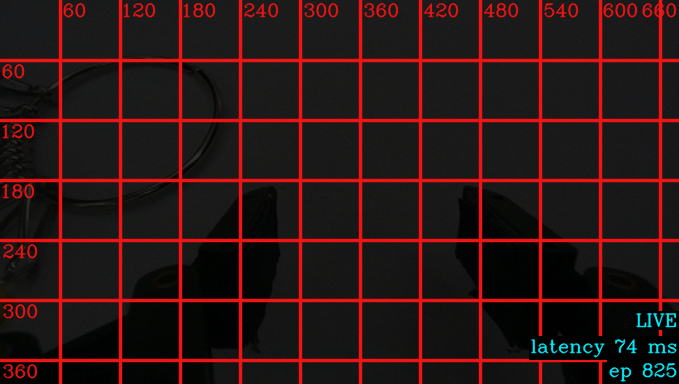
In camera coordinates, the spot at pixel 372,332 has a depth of 11.1 cm.
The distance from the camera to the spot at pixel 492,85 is 16.9 cm.
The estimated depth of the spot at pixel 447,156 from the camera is 14.7 cm.
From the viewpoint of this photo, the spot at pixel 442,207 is 13.5 cm away.
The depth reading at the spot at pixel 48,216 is 12.9 cm.
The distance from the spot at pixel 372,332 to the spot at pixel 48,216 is 12.5 cm.
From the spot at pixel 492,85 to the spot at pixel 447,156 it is 5.2 cm.
